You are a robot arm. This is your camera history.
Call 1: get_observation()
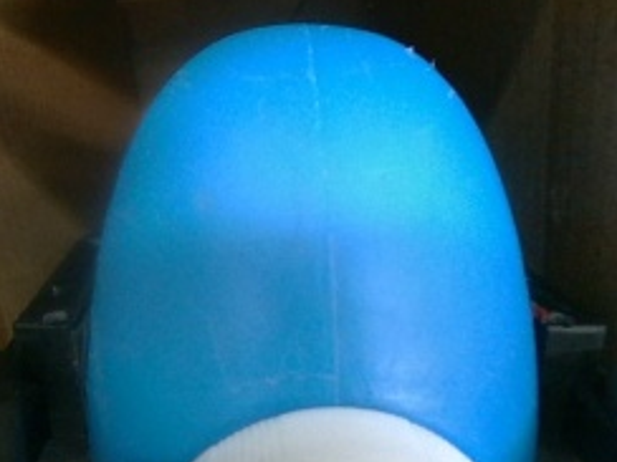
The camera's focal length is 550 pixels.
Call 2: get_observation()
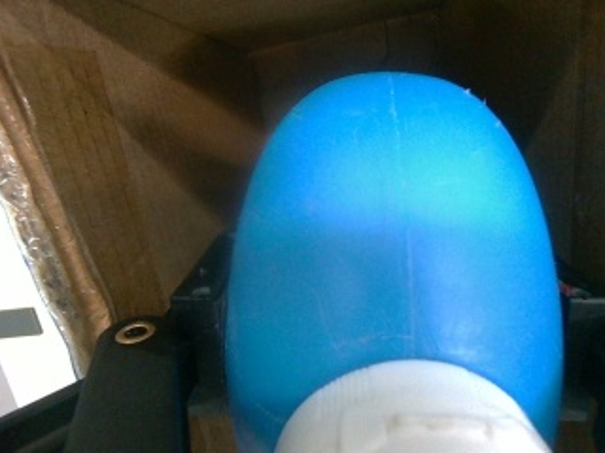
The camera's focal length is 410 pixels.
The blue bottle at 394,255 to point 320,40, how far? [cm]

16.1

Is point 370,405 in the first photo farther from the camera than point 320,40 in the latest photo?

no

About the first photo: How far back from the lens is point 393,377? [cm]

6.8

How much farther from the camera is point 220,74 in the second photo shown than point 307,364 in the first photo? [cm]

9.2

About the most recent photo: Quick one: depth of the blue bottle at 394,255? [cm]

6.9

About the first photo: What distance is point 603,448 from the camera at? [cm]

7.8

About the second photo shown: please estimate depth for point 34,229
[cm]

6.7

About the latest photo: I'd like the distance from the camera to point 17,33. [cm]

6.7

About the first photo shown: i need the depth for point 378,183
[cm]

7.5

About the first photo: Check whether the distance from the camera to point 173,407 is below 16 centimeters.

yes

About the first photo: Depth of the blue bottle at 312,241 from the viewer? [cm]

7.1

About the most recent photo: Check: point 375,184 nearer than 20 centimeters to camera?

yes

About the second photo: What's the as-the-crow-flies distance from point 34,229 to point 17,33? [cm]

3.1

